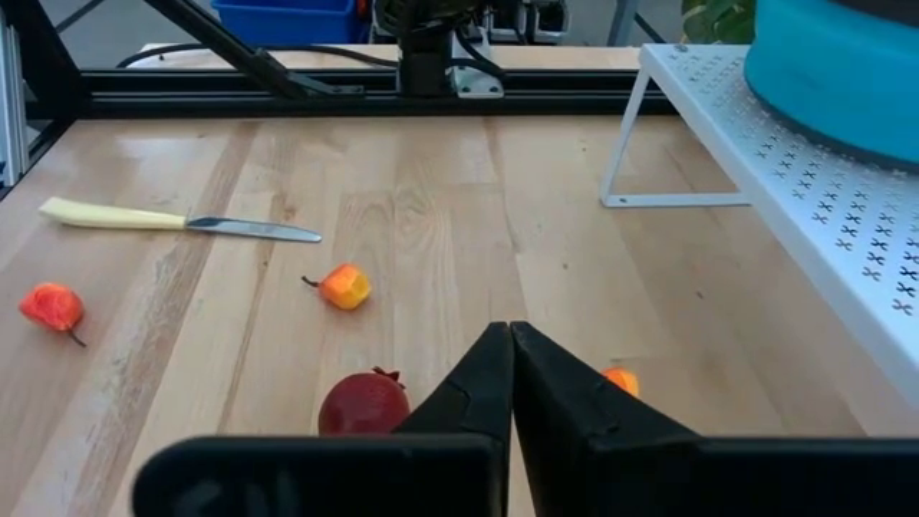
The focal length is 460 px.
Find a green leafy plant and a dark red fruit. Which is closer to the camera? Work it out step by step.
Green leafy plant: pixel (715, 22), depth ≈ 36.3 cm
Dark red fruit: pixel (365, 404), depth ≈ 23.5 cm
Compare the depths: 23.5 < 36.3
Answer: dark red fruit
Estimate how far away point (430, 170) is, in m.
0.440
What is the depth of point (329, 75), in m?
0.514
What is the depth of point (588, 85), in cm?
53.9
